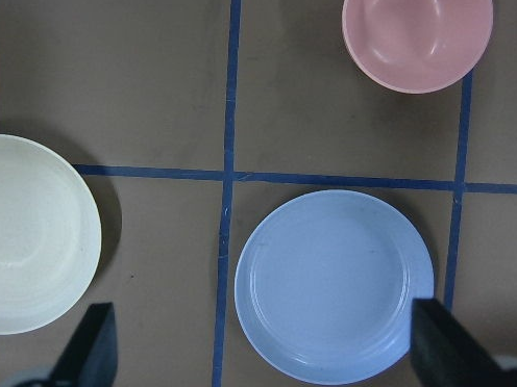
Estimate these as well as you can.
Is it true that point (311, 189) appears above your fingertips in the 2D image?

Yes.

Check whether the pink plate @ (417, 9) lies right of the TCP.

Yes.

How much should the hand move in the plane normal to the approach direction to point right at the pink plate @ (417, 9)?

To line the gripper up with the pink plate @ (417, 9) in its own frame, it should move 17.4 centimetres to the right and 15.1 centimetres up.

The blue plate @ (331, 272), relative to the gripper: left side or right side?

The blue plate @ (331, 272)? right.

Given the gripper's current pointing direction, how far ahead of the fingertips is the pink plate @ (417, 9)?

Estimated 33.1 centimetres.

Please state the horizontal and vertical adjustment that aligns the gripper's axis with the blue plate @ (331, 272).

The gripper should go 9.6 centimetres to the right and 11.4 centimetres down.

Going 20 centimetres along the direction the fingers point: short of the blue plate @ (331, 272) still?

Yes.

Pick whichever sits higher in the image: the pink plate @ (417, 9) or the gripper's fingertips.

The pink plate @ (417, 9) is higher in the image.

